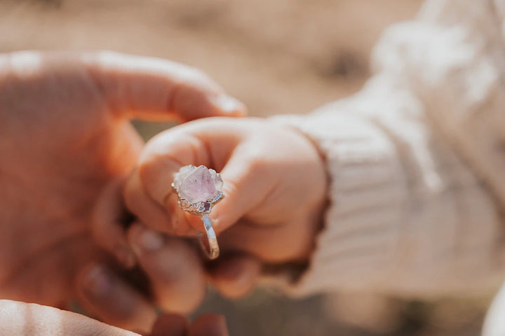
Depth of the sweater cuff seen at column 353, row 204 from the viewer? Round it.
Its depth is about 29 cm.
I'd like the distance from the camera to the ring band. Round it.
22 cm, roughly.
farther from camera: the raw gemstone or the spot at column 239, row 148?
The spot at column 239, row 148 is deeper.
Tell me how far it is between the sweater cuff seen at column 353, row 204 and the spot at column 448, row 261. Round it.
Straight line: 5 cm.
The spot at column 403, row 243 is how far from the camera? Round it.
About 30 cm.
